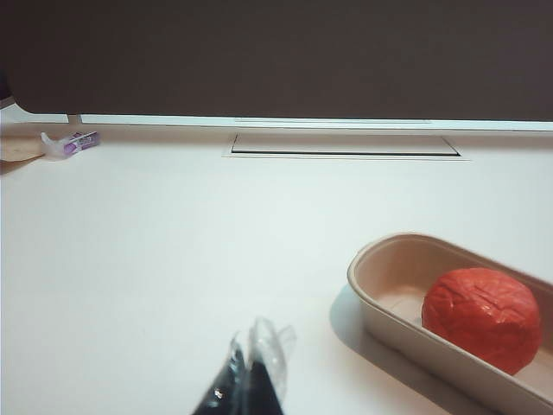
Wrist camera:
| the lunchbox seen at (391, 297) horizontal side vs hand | Right |
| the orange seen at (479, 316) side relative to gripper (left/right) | Right |
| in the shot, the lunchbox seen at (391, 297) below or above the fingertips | Above |
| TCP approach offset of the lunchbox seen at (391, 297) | 19.9 cm |
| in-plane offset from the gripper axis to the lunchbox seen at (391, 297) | Right: 10.1 cm, down: 15.5 cm |
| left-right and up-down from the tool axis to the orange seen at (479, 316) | Right: 12.7 cm, down: 9.3 cm |
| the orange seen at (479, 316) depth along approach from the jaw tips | 11.4 cm |
